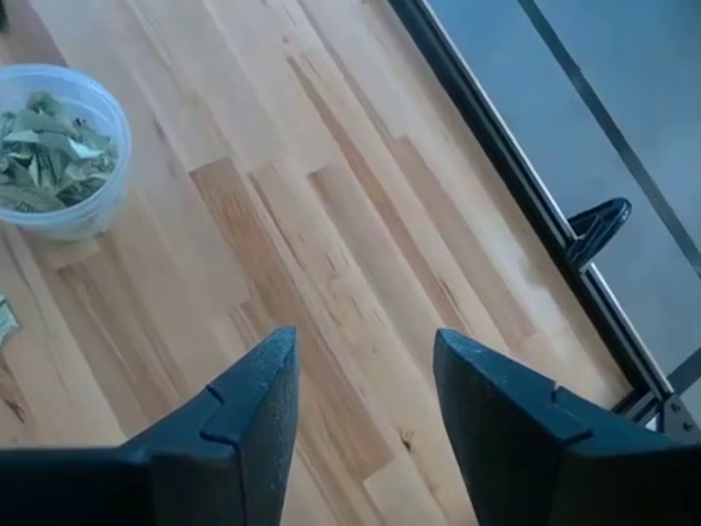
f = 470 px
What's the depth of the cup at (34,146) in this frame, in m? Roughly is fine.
0.29m, roughly.
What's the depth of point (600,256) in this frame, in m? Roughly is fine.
1.65m, roughly.
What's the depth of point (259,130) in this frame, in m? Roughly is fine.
0.42m, roughly.
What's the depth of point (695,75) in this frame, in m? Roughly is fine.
2.05m, roughly.
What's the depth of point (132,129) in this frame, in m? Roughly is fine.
0.39m, roughly.
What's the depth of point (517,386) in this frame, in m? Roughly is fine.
0.08m, roughly.
